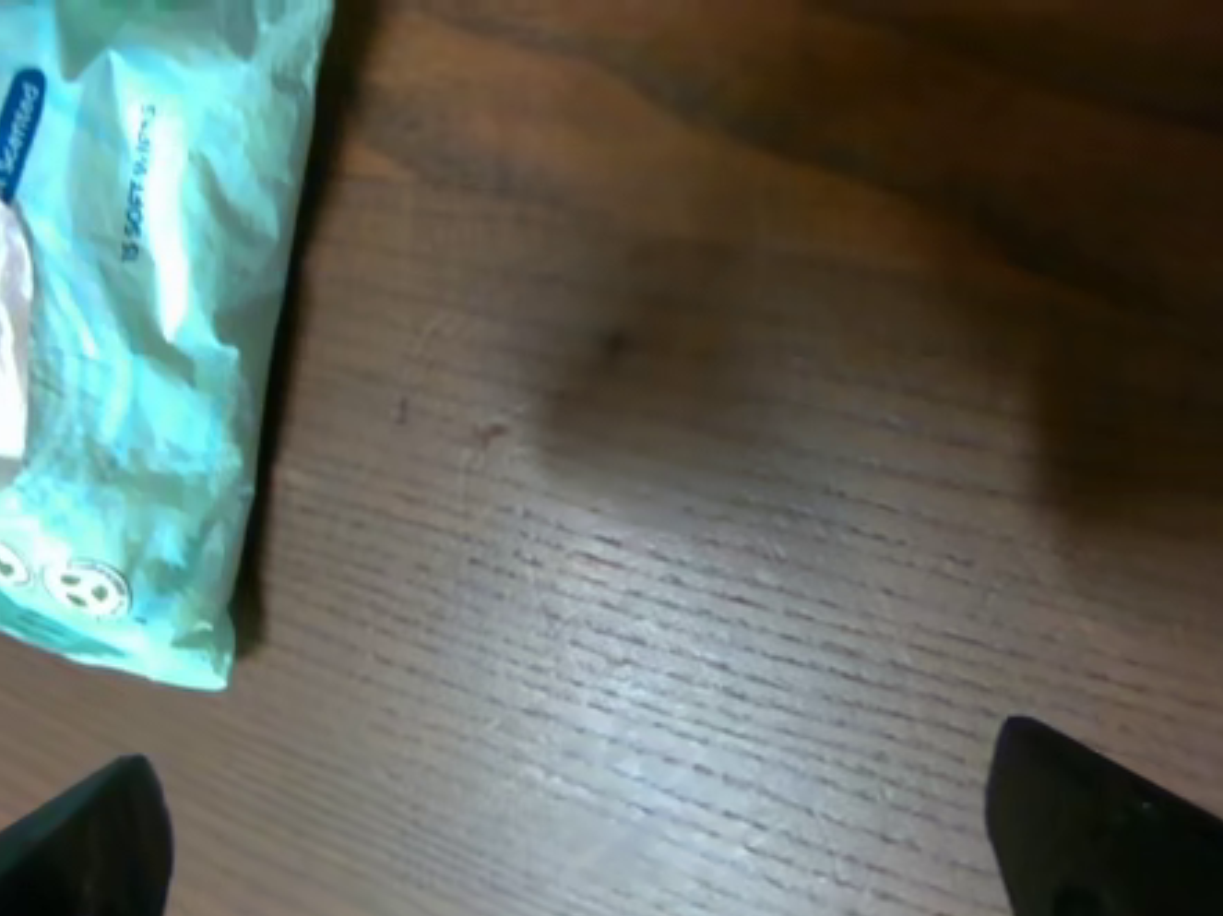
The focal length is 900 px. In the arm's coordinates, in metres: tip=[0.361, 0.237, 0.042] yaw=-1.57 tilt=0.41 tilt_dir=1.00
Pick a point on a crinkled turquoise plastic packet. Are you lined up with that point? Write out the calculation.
Crinkled turquoise plastic packet: at (45, 493)
Spot straight below the gripper: (670, 650)
Error right in the image ≈ -0.087 m
Error up in the image ≈ 0.025 m
Image right, in the arm's axes = (cos(yaw), sin(yaw)) = (cos(-1.57), sin(-1.57)) = (0.001, -1.000)
Image up, in the arm's axes = (-sin(yaw), cos(yaw)) = (1.000, 0.001)
Move = error right × image right + error up × image up = -0.087 × (0.001, -1.000) + 0.025 × (1.000, 0.001) = (0.025, 0.087) m
Target = tip + move = (0.361, 0.237) + (0.025, 0.087) = (0.386, 0.324) m
Distance to move = √(0.025² + 0.087²) = 0.091 m
Lined up (within 0.02 m)? 0.091 ≥ 0.02, so no
